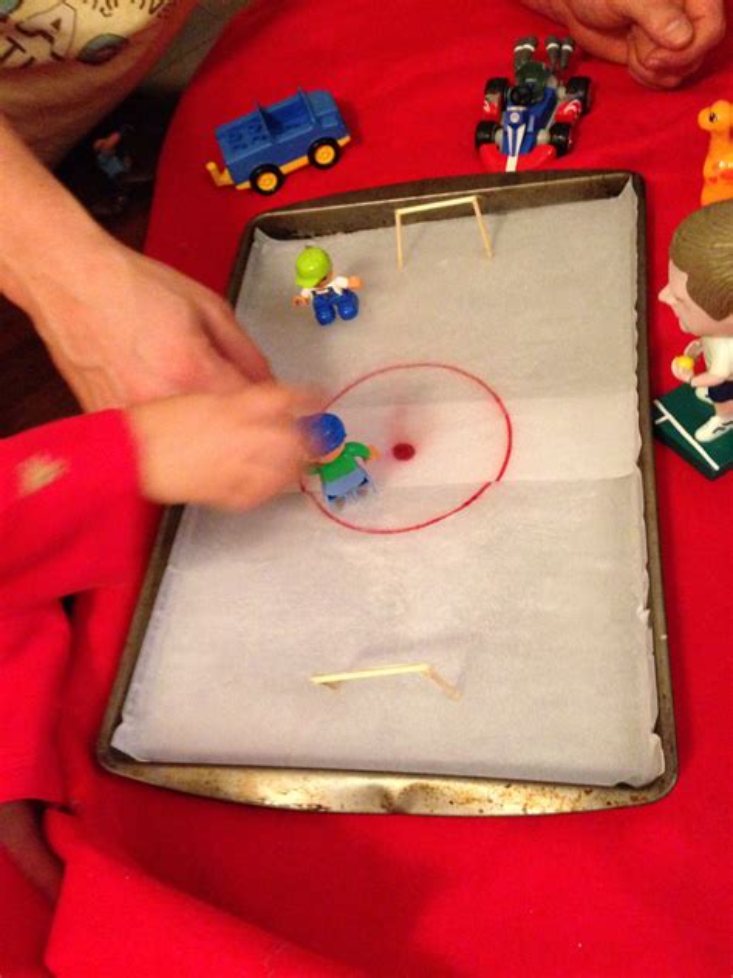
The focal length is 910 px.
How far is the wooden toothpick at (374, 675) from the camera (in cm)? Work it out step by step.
Opposite edges: (310, 677), (455, 688)
Physical span ≈ 9.3 cm
Span in pixels = sqrt((455 - 310)^2 + (688 - 677)^2) = 145 px
Depth = focal length * physical span / span in pixels = 910 * 9.3 / 145 = 58.4 cm
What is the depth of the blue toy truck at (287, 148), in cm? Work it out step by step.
Opposite edges: (210, 176), (342, 115)
Physical span ≈ 14.6 cm
Span in pixels = sqrt((342 - 210)^2 + (176 - 115)^2) = 145 px
Depth = focal length * physical span / span in pixels = 910 * 14.6 / 145 = 91.6 cm
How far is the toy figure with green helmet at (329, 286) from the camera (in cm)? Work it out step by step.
Opposite edges: (321, 248), (321, 326)
Physical span ≈ 6.7 cm
Span in pixels = 326 - 248 = 78 px
Depth = focal length * physical span / span in pixels = 910 * 6.7 / 78 = 78.2 cm
